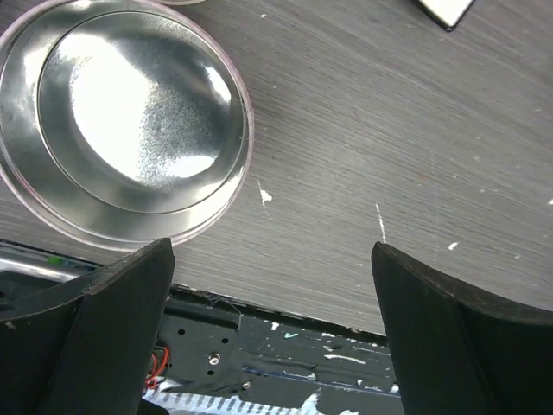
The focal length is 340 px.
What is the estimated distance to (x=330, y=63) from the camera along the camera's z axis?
0.790 ft

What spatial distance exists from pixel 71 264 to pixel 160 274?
0.18 metres

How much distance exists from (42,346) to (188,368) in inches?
11.10

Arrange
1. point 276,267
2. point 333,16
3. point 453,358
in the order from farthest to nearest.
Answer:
point 276,267 > point 333,16 > point 453,358

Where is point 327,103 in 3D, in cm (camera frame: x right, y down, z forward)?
(3.7, -7.8, 25.1)

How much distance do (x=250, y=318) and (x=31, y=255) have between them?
186 millimetres

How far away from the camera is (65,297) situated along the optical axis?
0.08 m

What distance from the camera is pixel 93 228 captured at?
0.21 metres

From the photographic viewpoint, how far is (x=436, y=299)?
0.09m

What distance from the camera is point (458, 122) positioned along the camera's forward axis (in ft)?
0.90

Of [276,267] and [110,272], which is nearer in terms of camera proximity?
[110,272]

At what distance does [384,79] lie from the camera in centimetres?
25.1

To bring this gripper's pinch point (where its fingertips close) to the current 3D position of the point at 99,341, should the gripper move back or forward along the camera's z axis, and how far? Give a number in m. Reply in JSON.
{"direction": "back", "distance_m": 0.063}

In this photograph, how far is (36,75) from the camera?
0.682 feet

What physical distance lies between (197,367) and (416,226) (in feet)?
0.79

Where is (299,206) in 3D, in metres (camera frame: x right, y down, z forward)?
(0.018, -0.002, 0.279)

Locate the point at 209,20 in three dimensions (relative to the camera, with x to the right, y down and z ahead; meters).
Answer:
(-0.044, -0.123, 0.218)

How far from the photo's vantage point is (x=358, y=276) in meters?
0.32

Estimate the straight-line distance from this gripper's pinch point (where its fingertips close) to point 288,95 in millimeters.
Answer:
138

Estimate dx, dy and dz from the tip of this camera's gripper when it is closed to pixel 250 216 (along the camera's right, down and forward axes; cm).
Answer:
(-1.9, -1.1, 12.6)

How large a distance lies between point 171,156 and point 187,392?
23.3 centimetres

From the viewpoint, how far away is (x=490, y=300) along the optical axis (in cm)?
8.4

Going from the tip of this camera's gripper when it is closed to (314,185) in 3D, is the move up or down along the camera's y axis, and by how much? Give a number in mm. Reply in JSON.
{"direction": "up", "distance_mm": 36}

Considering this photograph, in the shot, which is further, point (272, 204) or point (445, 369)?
point (272, 204)

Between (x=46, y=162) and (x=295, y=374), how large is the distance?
295mm

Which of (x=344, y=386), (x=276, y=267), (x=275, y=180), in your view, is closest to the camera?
(x=275, y=180)
